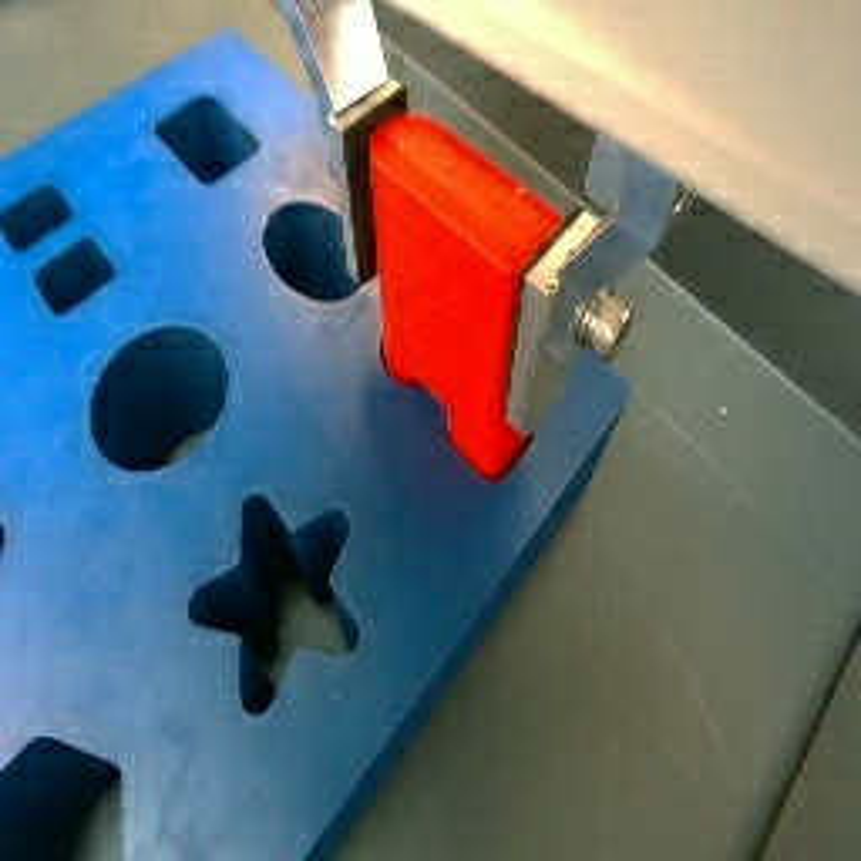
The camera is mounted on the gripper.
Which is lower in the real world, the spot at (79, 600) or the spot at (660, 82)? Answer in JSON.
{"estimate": "spot at (79, 600)"}
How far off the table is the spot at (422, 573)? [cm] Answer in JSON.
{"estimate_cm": 5.4}
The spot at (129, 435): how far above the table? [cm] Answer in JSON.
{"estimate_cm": 3.4}
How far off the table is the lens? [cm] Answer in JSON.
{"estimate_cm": 18.8}
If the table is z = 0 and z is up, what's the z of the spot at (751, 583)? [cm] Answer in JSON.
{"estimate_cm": 0.0}
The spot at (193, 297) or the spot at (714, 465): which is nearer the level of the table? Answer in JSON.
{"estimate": "spot at (714, 465)"}
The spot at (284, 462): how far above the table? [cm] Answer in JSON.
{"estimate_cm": 5.5}
